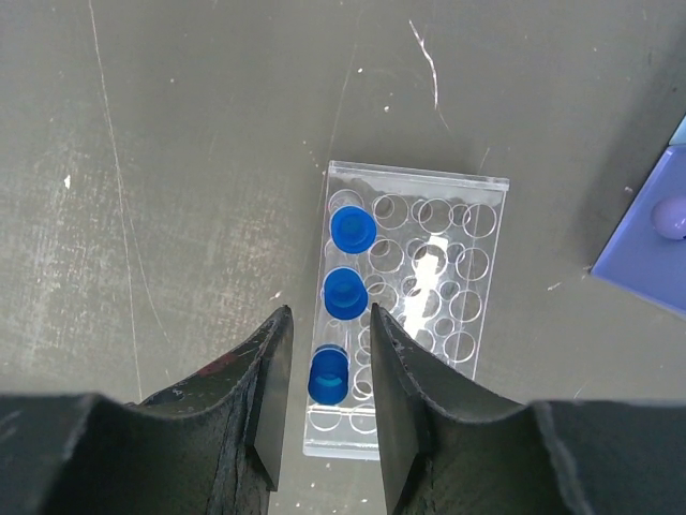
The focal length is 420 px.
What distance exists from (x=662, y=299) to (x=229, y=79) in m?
0.211

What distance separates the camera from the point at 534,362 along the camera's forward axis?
22.7cm

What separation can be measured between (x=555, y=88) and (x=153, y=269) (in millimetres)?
216

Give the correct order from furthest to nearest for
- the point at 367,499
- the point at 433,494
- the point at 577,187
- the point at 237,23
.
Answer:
the point at 367,499
the point at 577,187
the point at 237,23
the point at 433,494

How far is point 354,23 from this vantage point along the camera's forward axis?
7.57 inches

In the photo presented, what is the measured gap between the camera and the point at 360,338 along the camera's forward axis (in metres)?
0.219

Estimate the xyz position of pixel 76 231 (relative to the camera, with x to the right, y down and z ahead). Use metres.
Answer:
(-0.130, -0.015, 0.203)

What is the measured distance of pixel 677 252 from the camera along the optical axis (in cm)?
17.5

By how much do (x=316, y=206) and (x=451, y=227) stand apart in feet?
0.224

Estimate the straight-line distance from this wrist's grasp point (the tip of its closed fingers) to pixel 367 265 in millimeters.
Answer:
68

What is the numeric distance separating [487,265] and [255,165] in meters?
0.127

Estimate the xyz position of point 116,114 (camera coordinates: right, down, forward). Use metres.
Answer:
(-0.106, -0.069, 0.195)

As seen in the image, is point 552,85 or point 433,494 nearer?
point 433,494

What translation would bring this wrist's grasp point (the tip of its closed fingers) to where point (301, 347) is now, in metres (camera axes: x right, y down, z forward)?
(-0.018, 0.025, 0.070)

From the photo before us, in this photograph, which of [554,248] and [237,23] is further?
[554,248]

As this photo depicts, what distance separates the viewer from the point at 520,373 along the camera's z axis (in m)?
0.228

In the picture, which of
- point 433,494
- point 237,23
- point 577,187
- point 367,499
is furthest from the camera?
point 367,499

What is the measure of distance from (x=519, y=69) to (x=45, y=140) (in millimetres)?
227

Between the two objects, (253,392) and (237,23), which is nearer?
(253,392)

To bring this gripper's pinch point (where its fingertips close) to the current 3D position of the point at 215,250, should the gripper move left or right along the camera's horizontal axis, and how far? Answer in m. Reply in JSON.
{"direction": "left", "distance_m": 0.059}

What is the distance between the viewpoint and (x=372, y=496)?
238mm

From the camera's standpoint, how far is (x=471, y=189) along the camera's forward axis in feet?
0.683

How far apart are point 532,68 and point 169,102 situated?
17.3 centimetres

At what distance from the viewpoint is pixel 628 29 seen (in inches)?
7.82

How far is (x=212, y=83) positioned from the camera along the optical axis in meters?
0.194

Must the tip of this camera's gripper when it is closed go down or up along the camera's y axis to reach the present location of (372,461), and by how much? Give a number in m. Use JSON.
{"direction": "down", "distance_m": 0.092}

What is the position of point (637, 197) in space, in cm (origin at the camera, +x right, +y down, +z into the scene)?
(15.0, -3.2, 21.1)
